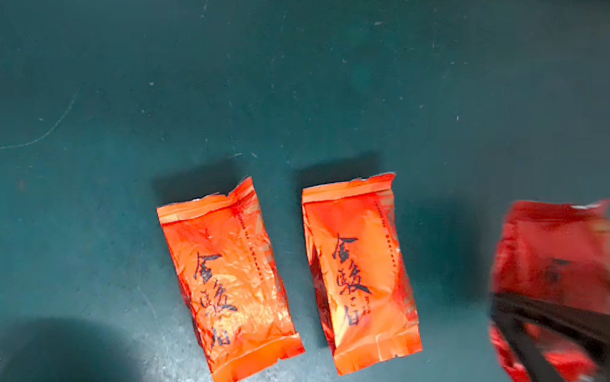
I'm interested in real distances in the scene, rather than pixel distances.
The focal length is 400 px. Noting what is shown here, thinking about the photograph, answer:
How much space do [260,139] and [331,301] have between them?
0.095m

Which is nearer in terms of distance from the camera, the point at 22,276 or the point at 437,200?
the point at 22,276

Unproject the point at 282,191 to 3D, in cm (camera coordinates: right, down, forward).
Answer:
(-1.6, 0.1, 24.5)

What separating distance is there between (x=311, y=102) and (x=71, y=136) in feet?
0.457

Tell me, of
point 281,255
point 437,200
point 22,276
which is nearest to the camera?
point 22,276

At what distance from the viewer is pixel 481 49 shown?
0.968ft

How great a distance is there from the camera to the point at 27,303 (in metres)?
0.187

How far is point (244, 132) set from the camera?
236mm

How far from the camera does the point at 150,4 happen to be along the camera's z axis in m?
0.216

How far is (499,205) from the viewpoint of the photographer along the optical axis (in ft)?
0.986

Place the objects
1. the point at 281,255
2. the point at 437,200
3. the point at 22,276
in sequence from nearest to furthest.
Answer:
1. the point at 22,276
2. the point at 281,255
3. the point at 437,200

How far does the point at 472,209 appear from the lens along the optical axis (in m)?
0.293

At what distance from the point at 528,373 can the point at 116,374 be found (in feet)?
0.694

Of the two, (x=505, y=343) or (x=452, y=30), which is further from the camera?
(x=452, y=30)

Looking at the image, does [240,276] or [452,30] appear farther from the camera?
[452,30]

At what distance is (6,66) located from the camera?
18.6cm

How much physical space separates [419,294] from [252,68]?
0.549 feet

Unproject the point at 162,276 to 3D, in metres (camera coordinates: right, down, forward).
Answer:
(-0.081, 0.045, 0.216)

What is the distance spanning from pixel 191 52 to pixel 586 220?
8.68 inches

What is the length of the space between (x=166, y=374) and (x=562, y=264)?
0.215 m

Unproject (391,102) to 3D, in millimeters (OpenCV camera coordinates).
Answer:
(48, -49, 272)

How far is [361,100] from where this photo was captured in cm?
26.4

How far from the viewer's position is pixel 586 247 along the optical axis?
9.62 inches
